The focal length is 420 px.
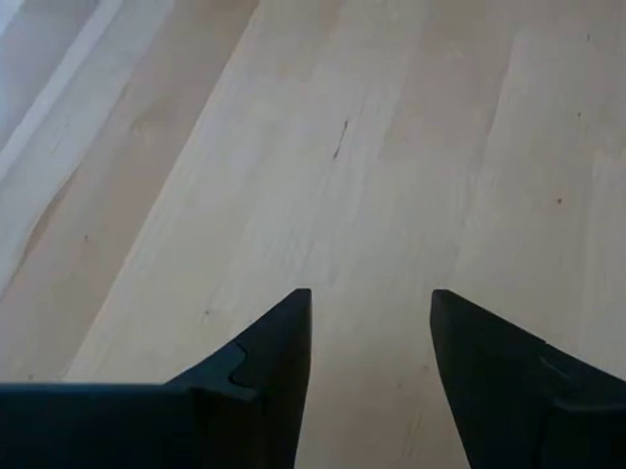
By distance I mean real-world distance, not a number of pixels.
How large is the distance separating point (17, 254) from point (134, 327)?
0.235 feet

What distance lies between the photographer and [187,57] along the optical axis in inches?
9.06

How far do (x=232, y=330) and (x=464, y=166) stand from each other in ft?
0.417

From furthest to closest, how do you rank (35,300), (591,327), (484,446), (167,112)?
(167,112), (35,300), (591,327), (484,446)

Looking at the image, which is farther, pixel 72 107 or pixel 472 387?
pixel 72 107

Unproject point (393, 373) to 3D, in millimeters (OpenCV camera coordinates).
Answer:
(32, 55, 166)

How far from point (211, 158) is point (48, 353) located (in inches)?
4.43

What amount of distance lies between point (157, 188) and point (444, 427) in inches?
6.46

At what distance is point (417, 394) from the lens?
6.40 inches

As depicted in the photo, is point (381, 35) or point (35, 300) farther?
point (381, 35)

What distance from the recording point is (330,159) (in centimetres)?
20.1

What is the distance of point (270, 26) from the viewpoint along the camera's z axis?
232mm

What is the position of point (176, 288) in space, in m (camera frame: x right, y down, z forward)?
(-0.060, 0.024, 0.187)

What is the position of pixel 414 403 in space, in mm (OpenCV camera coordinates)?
(39, 65, 162)

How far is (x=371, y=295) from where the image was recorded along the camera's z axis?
177 millimetres

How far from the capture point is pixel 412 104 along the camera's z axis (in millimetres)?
206

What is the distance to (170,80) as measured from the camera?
226 millimetres

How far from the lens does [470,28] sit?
219 millimetres

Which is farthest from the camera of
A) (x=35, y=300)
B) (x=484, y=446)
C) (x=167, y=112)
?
(x=167, y=112)

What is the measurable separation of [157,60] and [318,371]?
0.605 feet

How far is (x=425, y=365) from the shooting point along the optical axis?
0.166 m

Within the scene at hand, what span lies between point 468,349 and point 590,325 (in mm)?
118
